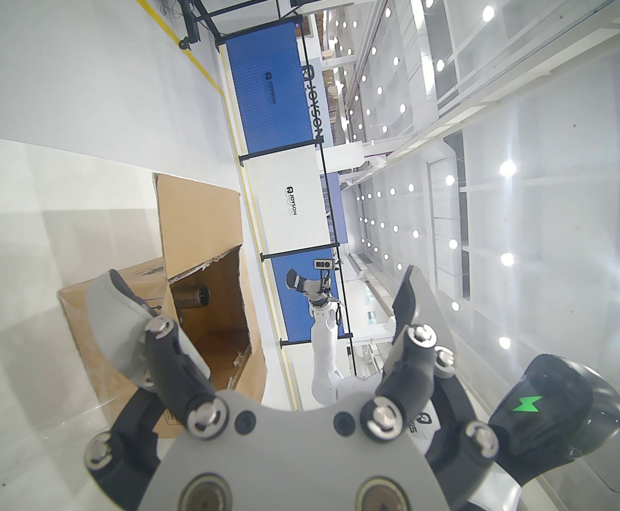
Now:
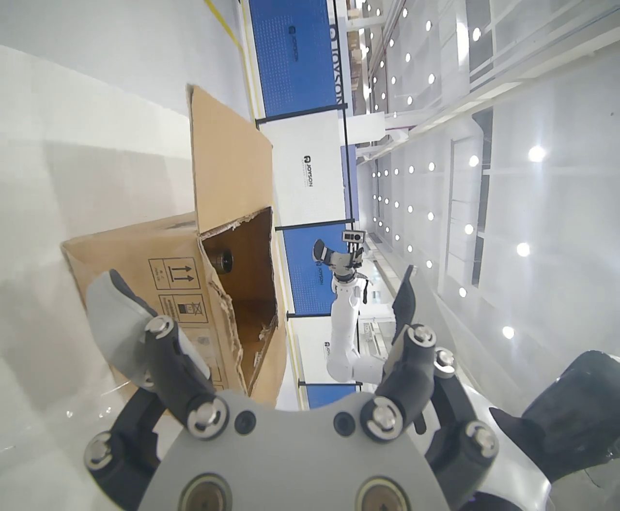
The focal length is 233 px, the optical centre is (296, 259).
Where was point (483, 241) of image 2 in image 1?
[468, 254]
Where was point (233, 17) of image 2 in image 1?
[213, 64]
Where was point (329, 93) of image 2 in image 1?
[305, 129]
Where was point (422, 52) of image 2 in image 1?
[392, 85]
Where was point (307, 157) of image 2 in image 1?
[289, 188]
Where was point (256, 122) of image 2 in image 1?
[240, 158]
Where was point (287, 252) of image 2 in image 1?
[276, 279]
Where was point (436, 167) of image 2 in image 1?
[415, 188]
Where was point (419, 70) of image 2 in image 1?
[391, 101]
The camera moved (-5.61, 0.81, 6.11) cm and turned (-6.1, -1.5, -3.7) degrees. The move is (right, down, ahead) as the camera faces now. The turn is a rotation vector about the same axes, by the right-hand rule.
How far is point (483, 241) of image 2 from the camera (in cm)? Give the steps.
Same point in image 1: (468, 254)
Lens distortion: too large to triangulate
Estimated depth ≈ 450.1 cm
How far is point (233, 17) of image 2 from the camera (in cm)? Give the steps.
Same point in image 1: (213, 64)
Lens distortion: too large to triangulate
Estimated depth ≈ 235.0 cm
